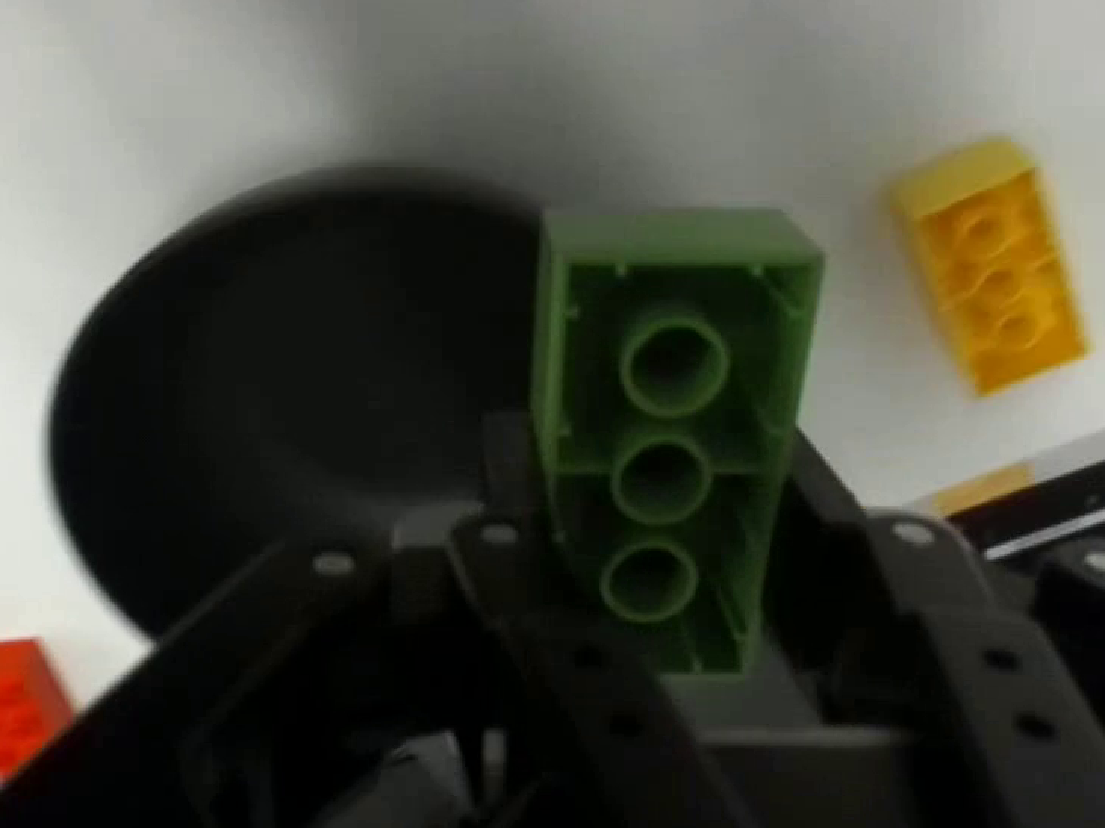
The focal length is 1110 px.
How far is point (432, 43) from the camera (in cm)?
28.0
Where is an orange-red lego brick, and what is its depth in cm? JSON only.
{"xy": [2, 687], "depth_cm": 38.5}
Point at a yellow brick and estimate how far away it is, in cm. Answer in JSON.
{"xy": [971, 203], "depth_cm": 29.0}
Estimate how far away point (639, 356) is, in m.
0.15
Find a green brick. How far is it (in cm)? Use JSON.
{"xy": [675, 286], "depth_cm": 14.4}
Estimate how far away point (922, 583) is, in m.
0.12
